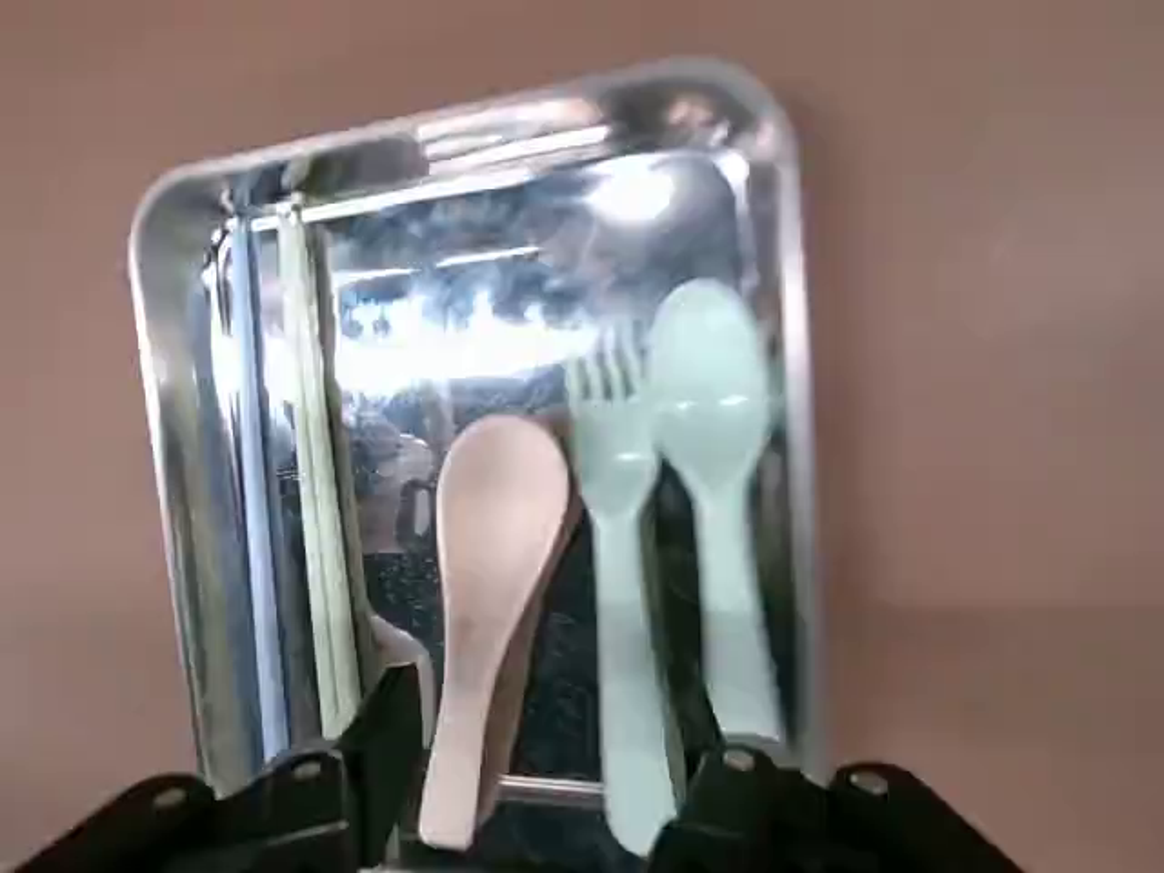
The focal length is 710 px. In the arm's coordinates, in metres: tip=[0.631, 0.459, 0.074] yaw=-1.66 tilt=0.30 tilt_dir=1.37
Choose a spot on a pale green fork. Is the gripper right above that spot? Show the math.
Pale green fork: at (624, 619)
Spot straight below the gripper: (611, 609)
Gap right in the picture ~ 0.003 m
Gap up in the picture ~ -0.003 m
Picture right, in the arm's axes = (cos(yaw), sin(yaw)) = (cos(-1.66), sin(-1.66)) = (-0.089, -0.996)
Picture up, in the arm's axes = (-sin(yaw), cos(yaw)) = (0.996, -0.089)
Move = gap right * picture right + gap up * picture up = 0.003 * (-0.089, -0.996) + (-0.003) * (0.996, -0.089) = (-0.003, -0.003) m
New position = tip + move = (0.631, 0.459) + (-0.003, -0.003) = (0.628, 0.456) m
Length of the move = sqrt((-0.003)**2 + (-0.003)**2) = 0.004 m
Lined up (within 0.02 m)? 0.004 < 0.02, so yes
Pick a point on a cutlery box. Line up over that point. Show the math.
Cutlery box: at (792, 473)
Spot straight below the gripper: (611, 609)
Gap right in the picture ~ 0.049 m
Gap up in the picture ~ 0.043 m
Picture right, in the arm's axes = (cos(yaw), sin(yaw)) = (cos(-1.66), sin(-1.66)) = (-0.089, -0.996)
Picture up, in the arm's axes = (-sin(yaw), cos(yaw)) = (0.996, -0.089)
Move = gap right * picture right + gap up * picture up = 0.049 * (-0.089, -0.996) + 0.043 * (0.996, -0.089) = (0.038, -0.053) m
New position = tip + move = (0.631, 0.459) + (0.038, -0.053) = (0.669, 0.406) m
Length of the move = sqrt(0.038**2 + (-0.053)**2) = 0.065 m
Lined up before the move (within 0.02 m)? 0.065 >= 0.02, so no
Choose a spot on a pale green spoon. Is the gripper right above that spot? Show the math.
Pale green spoon: at (719, 473)
Spot straight below the gripper: (611, 609)
Gap right in the picture ~ 0.030 m
Gap up in the picture ~ 0.042 m
Picture right, in the arm's axes = (cos(yaw), sin(yaw)) = (cos(-1.66), sin(-1.66)) = (-0.089, -0.996)
Picture up, in the arm's axes = (-sin(yaw), cos(yaw)) = (0.996, -0.089)
Move = gap right * picture right + gap up * picture up = 0.030 * (-0.089, -0.996) + 0.042 * (0.996, -0.089) = (0.039, -0.034) m
New position = tip + move = (0.631, 0.459) + (0.039, -0.034) = (0.670, 0.425) m
Length of the move = sqrt(0.039**2 + (-0.034)**2) = 0.052 m
Lined up (within 0.02 m)? 0.052 >= 0.02, so no
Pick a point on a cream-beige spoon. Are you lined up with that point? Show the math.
Cream-beige spoon: at (491, 530)
Spot straight below the gripper: (611, 609)
Gap right in the picture ~ -0.028 m
Gap up in the picture ~ 0.028 m
Picture right, in the arm's axes = (cos(yaw), sin(yaw)) = (cos(-1.66), sin(-1.66)) = (-0.089, -0.996)
Picture up, in the arm's axes = (-sin(yaw), cos(yaw)) = (0.996, -0.089)
Move = gap right * picture right + gap up * picture up = -0.028 * (-0.089, -0.996) + 0.028 * (0.996, -0.089) = (0.030, 0.025) m
New position = tip + move = (0.631, 0.459) + (0.030, 0.025) = (0.661, 0.484) m
Length of the move = sqrt(0.030**2 + 0.025**2) = 0.039 m
Lined up (within 0.02 m)? 0.039 >= 0.02, so no
